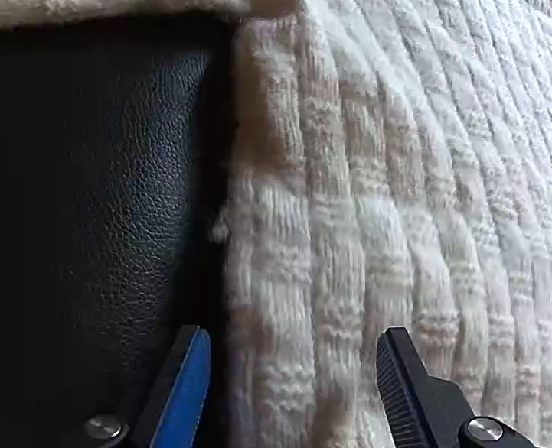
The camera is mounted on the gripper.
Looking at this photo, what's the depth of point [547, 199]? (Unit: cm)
It's 20.4 cm away.
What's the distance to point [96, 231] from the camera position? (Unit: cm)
It's roughly 14.1 cm from the lens.
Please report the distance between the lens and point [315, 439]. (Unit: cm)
That's 12.5 cm.
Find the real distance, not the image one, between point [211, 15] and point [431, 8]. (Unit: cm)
12.5 cm
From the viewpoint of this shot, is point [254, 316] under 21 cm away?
Yes.
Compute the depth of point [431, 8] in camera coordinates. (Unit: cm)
Approximately 22.8 cm.
